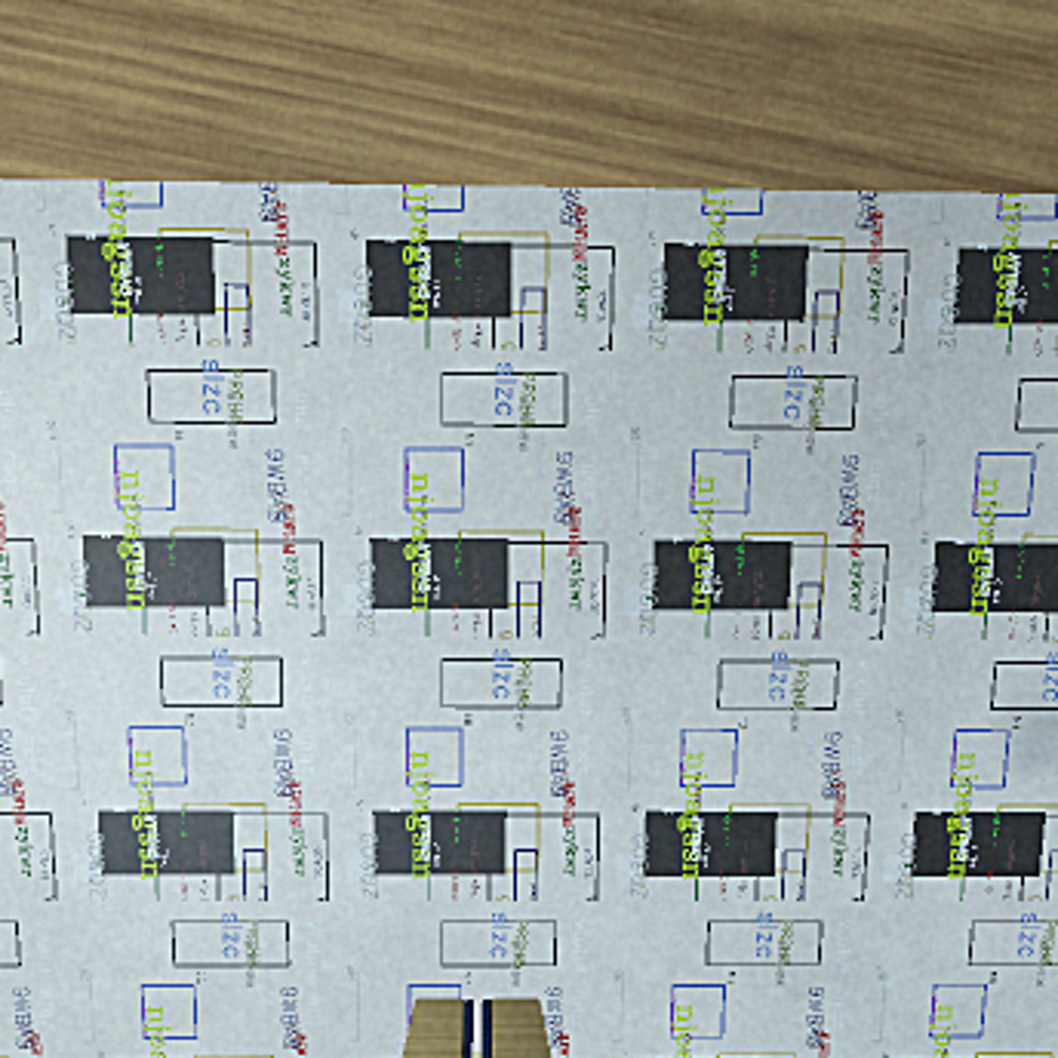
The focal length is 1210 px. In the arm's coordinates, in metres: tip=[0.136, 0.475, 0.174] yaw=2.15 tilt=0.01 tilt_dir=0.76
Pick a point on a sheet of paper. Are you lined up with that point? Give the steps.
Sheet of paper: pixel (416, 644)
Going straight down, the gripper lands at: (477, 738)
Offset right in the image: about -0.013 m
Offset up in the image: about 0.022 m
Image right, in the arm's axes = (cos(yaw), sin(yaw)) = (cos(2.15), sin(2.15)) = (-0.547, 0.837)
Image up, in the arm's axes = (-sin(yaw), cos(yaw)) = (-0.837, -0.547)
Move = offset right * image right + offset up * image up = -0.013 * (-0.547, 0.837) + 0.022 * (-0.837, -0.547) = (-0.011, -0.023) m
Goal = tip + move = (0.136, 0.475) + (-0.011, -0.023) = (0.125, 0.452) m
Distance to move = sqrt((-0.011)^2 + (-0.023)^2) = 0.025 m
Lined up (within 0.02 m)? 0.025 >= 0.02, so no
